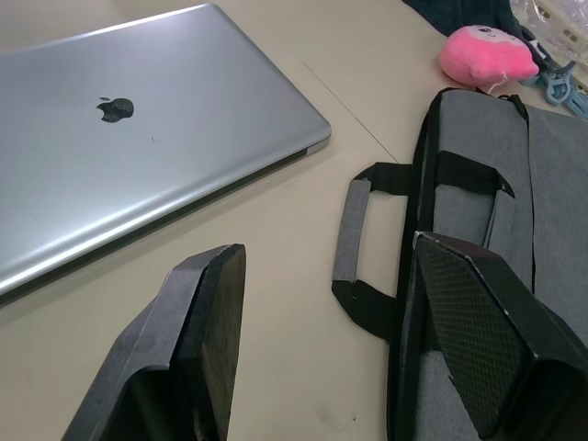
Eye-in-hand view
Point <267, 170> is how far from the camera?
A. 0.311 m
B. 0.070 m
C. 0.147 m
A
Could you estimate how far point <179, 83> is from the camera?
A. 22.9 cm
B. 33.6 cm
B
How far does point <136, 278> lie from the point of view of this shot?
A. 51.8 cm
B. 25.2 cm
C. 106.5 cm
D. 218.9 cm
B
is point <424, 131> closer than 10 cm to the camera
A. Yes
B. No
B
